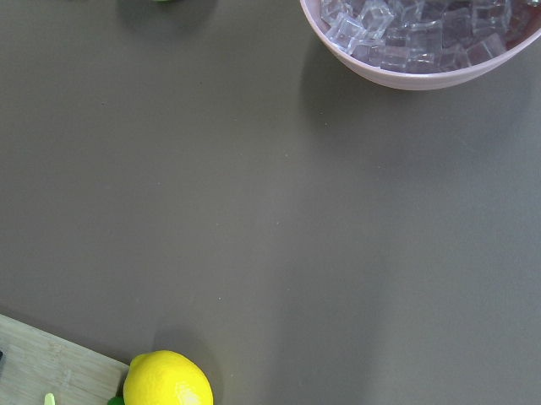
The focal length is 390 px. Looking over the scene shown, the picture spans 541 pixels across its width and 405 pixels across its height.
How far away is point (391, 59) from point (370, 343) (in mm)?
245

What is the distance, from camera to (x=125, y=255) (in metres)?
0.43

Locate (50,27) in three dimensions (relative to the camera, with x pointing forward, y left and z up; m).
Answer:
(0.498, 0.283, 0.223)

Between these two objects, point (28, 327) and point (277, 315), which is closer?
point (277, 315)

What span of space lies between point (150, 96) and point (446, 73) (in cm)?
31.2

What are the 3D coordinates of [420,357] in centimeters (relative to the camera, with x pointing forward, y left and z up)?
(33.5, -12.8, -13.4)

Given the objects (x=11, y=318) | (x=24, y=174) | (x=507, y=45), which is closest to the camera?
(x=507, y=45)

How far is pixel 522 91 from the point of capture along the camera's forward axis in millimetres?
338

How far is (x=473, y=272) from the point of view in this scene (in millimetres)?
331

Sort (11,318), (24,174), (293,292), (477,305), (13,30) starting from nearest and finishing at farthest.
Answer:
(477,305) < (293,292) < (11,318) < (24,174) < (13,30)

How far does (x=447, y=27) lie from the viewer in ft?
1.01

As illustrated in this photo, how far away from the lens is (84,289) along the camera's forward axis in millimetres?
435

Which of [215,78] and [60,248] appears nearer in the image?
[215,78]

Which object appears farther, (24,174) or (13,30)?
(13,30)

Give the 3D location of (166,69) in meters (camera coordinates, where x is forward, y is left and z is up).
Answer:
(0.441, 0.118, 0.149)

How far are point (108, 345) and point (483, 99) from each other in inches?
17.49

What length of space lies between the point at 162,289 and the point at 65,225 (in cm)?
14.8

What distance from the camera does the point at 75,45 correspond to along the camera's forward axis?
483mm

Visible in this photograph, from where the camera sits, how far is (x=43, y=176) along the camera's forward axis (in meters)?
0.47

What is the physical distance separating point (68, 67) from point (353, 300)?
0.43 metres

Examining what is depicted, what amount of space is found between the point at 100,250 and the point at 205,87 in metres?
0.21

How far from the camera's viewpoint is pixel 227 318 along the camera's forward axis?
0.39 m

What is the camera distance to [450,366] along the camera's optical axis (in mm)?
327
